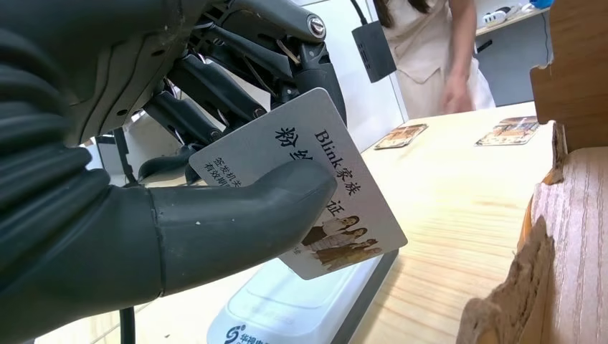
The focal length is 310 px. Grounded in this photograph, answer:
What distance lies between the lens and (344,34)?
0.459m
